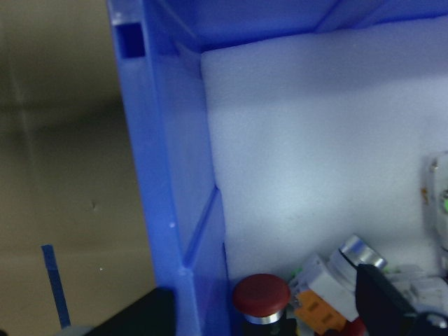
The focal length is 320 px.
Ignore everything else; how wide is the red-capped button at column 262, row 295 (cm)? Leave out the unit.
3.7
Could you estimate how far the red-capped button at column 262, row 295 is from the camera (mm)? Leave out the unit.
206
